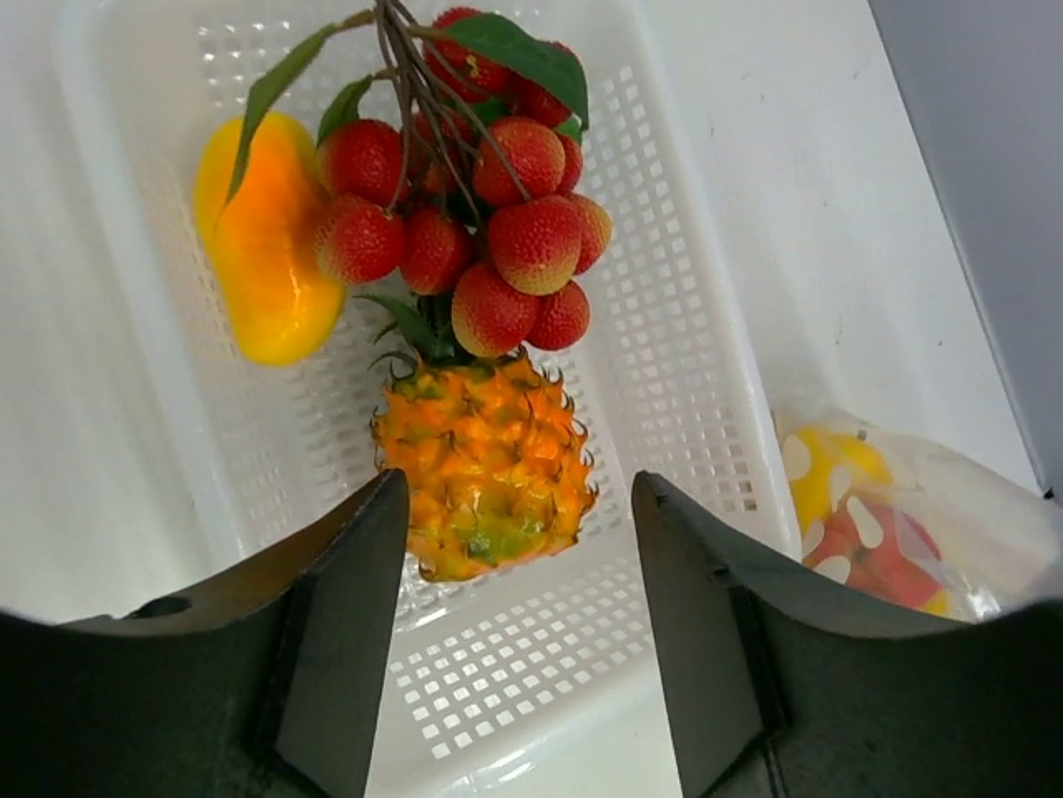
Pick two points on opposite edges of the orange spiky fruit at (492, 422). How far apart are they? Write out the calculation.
Actual size ~ 9.5 cm
Edge pixels: (375, 446), (574, 406)
Size in pixels = sqrt((574 - 375)**2 + (446 - 406)**2) = 203 px
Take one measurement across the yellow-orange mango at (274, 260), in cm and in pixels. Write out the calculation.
Actual size ~ 11.0 cm
Edge pixels: (235, 119), (301, 358)
Size in pixels = sqrt((301 - 235)**2 + (358 - 119)**2) = 248 px
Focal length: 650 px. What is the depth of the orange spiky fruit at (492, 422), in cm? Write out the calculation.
Distance from the camera = focal length * actual size / size in pixels = 650 * 9.5 / 203 = 30.4 cm
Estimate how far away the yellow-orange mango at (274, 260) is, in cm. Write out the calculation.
Distance from the camera = focal length * actual size / size in pixels = 650 * 11.0 / 248 = 28.8 cm
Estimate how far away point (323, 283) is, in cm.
29.8
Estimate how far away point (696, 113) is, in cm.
47.2
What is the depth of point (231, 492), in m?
0.248
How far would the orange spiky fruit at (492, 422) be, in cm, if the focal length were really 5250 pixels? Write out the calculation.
Distance from the camera = focal length * actual size / size in pixels = 5250 * 9.5 / 203 = 245.7 cm
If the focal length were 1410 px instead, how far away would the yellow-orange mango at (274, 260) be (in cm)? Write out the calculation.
Distance from the camera = focal length * actual size / size in pixels = 1410 * 11.0 / 248 = 62.5 cm
